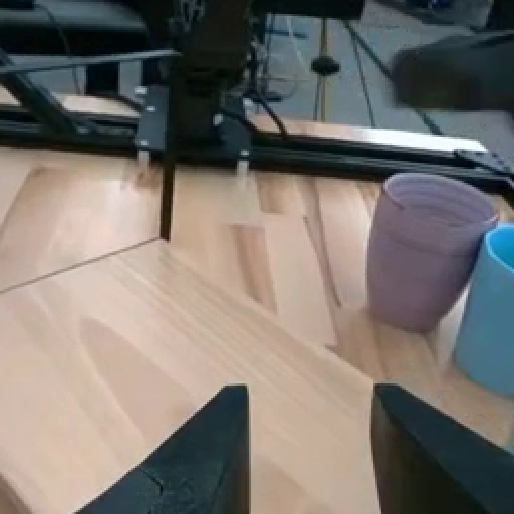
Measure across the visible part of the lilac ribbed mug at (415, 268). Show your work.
Actual size ≈ 12.0 cm
Edge pixels: (395, 323), (449, 179)
Apparent size = √((449 - 395)² + (323 - 179)²) = 154 px
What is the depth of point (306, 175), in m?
0.747
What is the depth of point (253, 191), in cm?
69.1
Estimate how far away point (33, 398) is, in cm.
33.6
